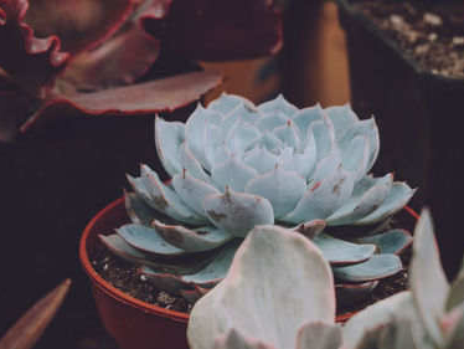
**Question:** Estimate the real-world distance between the reddish leaf at pixel (129, 98) and the red terracotta pot at pixel (137, 312).
**Answer:** 135 millimetres

**Question:** Could you estimate how far the pale blue-green succulent rosette is from the camera?
**Answer:** 346 millimetres

**Question:** Camera distance of the reddish leaf at pixel (129, 98)?
**Answer:** 455 millimetres

**Question:** Could you tell me how long the red terracotta pot at pixel (137, 312) is in the real world?
**Answer:** 120 millimetres

**Question:** Could you estimate how far the red terracotta pot at pixel (137, 312) is from the camera?
**Answer:** 351 millimetres

